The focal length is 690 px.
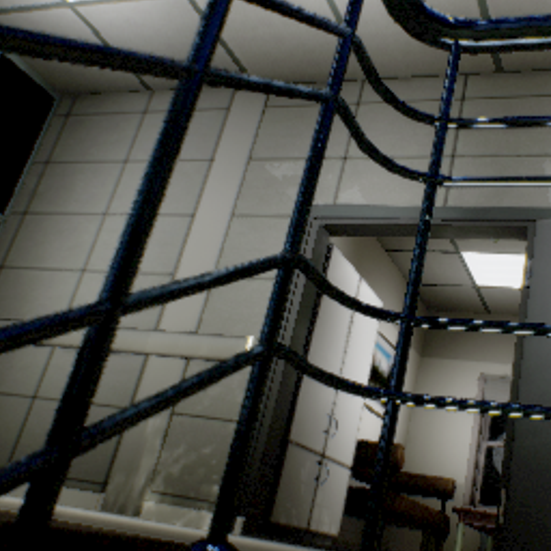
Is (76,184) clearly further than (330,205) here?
Yes

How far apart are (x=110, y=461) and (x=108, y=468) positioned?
0.04 m

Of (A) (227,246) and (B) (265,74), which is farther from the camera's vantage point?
(B) (265,74)

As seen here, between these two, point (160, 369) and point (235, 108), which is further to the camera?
point (235, 108)

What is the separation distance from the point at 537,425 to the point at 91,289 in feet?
11.3

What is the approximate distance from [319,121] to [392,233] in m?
3.82

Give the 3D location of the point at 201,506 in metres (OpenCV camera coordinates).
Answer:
(-0.41, 1.40, 4.37)

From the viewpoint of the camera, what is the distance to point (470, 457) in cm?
851

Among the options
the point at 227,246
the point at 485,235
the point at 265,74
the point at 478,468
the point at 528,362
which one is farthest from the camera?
the point at 478,468

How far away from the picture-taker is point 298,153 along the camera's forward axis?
205 inches

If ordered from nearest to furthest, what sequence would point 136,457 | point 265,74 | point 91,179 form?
1. point 136,457
2. point 265,74
3. point 91,179

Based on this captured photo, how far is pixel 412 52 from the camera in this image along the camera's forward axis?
476cm

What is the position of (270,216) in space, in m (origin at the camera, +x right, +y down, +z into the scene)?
(-0.01, -0.43, 5.08)

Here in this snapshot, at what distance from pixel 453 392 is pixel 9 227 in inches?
221

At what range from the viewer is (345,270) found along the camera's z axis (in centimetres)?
549

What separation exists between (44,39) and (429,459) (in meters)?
8.88

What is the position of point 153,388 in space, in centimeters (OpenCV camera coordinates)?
(-76, 75, 486)

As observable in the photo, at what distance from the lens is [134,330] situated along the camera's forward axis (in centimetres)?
512

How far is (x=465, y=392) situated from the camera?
8.90 metres

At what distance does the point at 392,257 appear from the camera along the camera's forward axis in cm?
817

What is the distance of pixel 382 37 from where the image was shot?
4.72 meters

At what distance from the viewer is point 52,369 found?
17.6 feet

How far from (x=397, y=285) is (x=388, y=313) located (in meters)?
7.52
